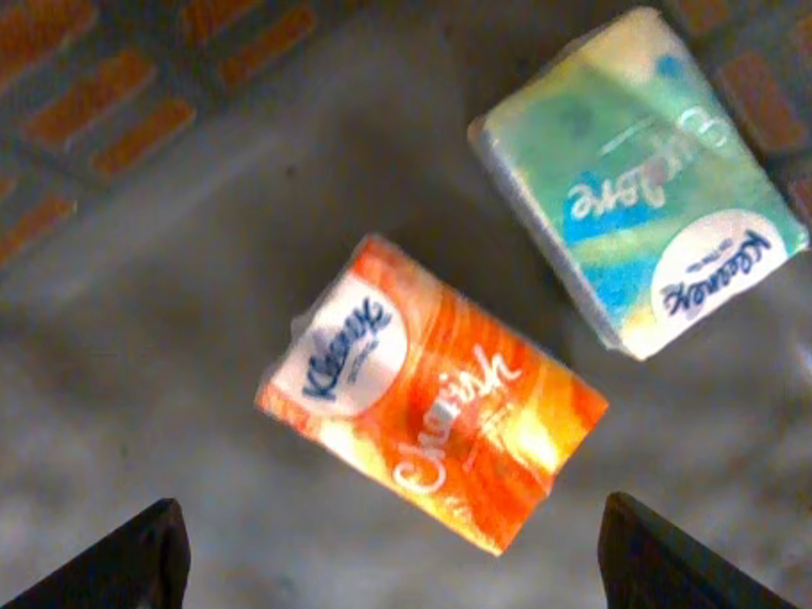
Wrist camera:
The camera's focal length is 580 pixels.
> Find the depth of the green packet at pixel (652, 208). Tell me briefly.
0.140 m or so.
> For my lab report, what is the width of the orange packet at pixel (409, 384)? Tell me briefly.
Somewhere near 0.047 m.
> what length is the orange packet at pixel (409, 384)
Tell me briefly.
Somewhere around 0.072 m.
